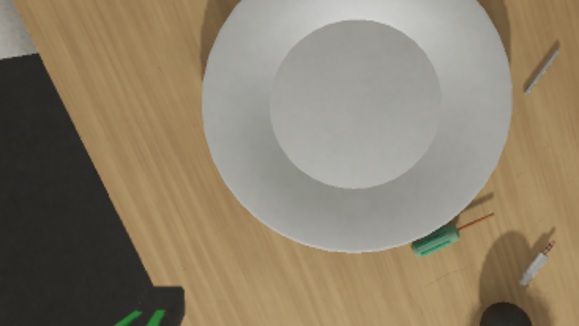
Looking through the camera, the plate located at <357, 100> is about 40.6 centimeters away.
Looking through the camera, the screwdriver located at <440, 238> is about 42.5 centimeters away.
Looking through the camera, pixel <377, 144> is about 41.5 centimeters away.
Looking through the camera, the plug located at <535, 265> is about 43.3 centimeters away.
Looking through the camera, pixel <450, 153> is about 40.9 centimeters away.
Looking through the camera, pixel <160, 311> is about 12.1 centimeters away.
